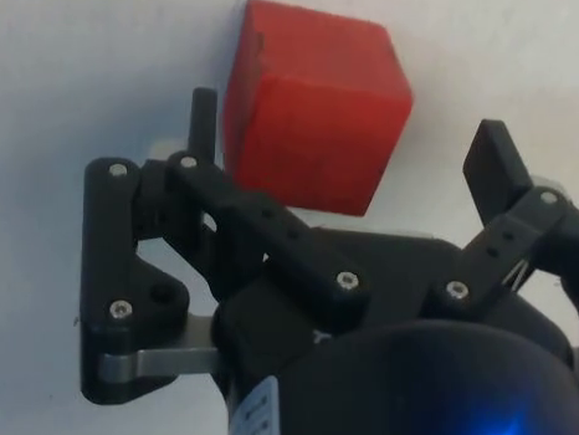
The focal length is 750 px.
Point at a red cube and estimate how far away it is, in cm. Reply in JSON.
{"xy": [319, 95], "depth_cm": 22.4}
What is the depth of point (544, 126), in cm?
30.1
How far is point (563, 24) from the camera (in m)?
0.272
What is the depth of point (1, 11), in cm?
25.6
